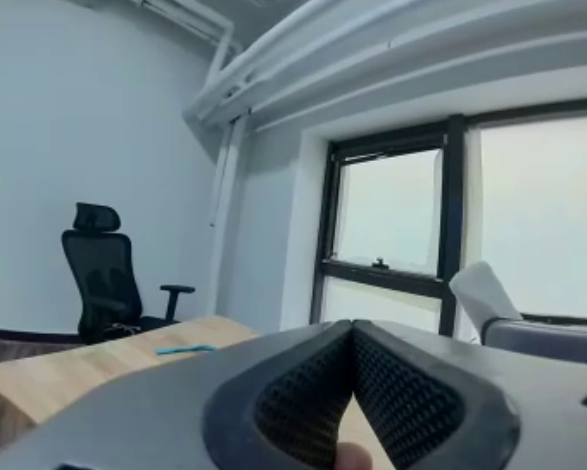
Question: How far is pixel (249, 19) from pixel (261, 127) (centimetres)? Answer in a sentence.
Answer: I get 126cm.

Question: Pixel (441, 322) closer than pixel (163, 310)?
Answer: yes

Question: What's the camera's distance to pixel (249, 19) (centimetres)? Answer in a sentence.
Answer: That's 211cm.

Question: Does the camera see pixel (285, 306) from a shorter distance than pixel (261, 127)?
Answer: yes

